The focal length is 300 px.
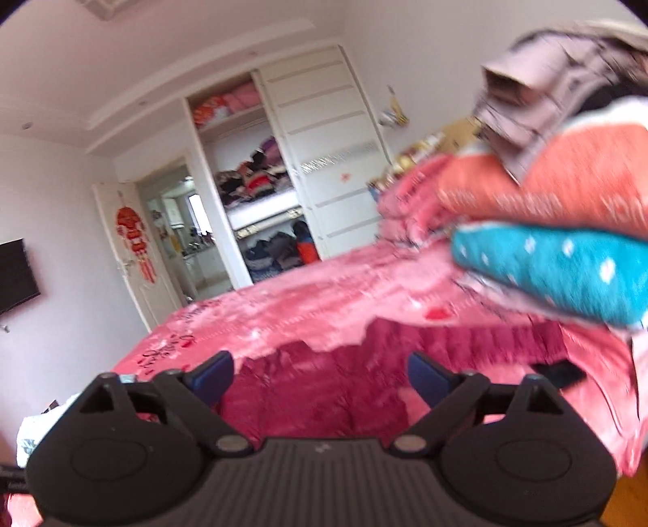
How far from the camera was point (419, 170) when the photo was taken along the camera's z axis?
3.847ft

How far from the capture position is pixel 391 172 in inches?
51.99

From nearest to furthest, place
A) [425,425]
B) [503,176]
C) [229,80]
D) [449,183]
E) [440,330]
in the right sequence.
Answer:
[425,425] < [503,176] < [440,330] < [449,183] < [229,80]

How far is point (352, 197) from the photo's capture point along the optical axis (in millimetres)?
2520

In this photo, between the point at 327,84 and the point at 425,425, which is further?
the point at 327,84

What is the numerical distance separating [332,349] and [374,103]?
2.347m

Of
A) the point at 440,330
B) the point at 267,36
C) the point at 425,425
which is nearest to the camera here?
the point at 425,425

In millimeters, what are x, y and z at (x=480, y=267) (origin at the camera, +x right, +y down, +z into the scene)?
(373, -40, 649)

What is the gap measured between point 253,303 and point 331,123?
182.7cm

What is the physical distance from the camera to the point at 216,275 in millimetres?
5551

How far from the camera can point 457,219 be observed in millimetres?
1201

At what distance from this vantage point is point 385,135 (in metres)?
2.325

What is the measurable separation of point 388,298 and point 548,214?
0.528m

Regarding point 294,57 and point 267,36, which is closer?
point 267,36

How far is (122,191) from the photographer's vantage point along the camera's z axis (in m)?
2.489

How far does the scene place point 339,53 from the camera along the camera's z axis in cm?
216.6

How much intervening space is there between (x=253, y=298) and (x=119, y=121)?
2315mm

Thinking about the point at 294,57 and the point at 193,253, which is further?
the point at 193,253

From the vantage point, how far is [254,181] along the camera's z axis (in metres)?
2.581

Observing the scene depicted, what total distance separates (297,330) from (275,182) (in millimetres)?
2035

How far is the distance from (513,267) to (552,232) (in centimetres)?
12.3

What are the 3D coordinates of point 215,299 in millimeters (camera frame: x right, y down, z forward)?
(-621, 88, 1673)

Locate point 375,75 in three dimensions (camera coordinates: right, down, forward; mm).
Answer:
(398, -1608, 1905)
